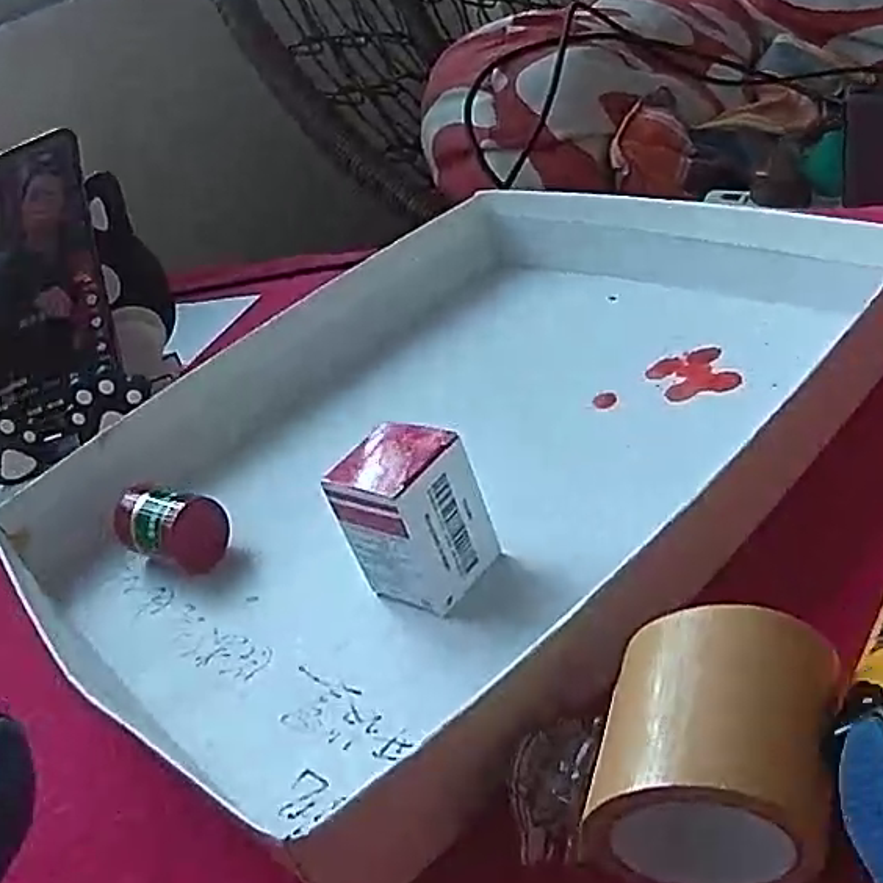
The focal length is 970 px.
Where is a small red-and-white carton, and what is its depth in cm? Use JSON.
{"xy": [412, 518], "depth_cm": 27.6}
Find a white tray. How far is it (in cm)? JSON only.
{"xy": [824, 373], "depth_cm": 27.9}
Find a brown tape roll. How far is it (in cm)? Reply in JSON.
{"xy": [706, 749], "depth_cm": 17.0}
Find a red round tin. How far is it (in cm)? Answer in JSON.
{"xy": [174, 529], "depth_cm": 35.2}
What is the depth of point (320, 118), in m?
0.596
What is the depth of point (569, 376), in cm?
39.3
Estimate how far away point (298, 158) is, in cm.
90.2
